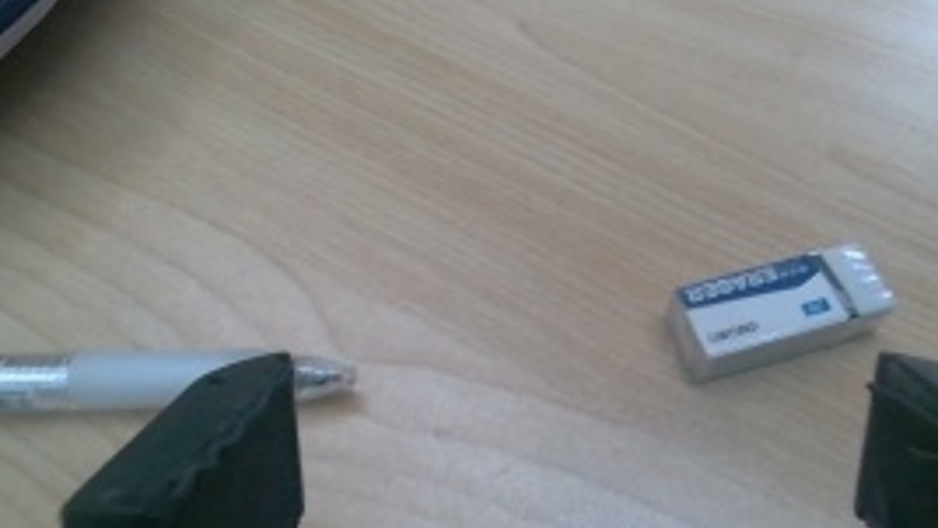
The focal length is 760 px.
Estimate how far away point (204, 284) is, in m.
0.17
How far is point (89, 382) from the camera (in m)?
0.15
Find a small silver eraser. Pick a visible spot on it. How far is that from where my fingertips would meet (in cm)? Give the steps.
Where the fingertips would meet: pixel (573, 396), depth ≈ 11.2 cm
Small silver eraser: pixel (775, 309), depth ≈ 15.3 cm
Ahead = object depth - fingertip depth = 15.3 - 11.2 = 4.1 cm
Right of the fingertips ≈ 4.4 cm
Down from the fingertips ≈ -1.5 cm
Distance = √(ahead² + right² + down²) = √(4.1² + 4.4² + (-1.5)²) = 6.2 cm
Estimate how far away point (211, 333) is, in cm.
16.2
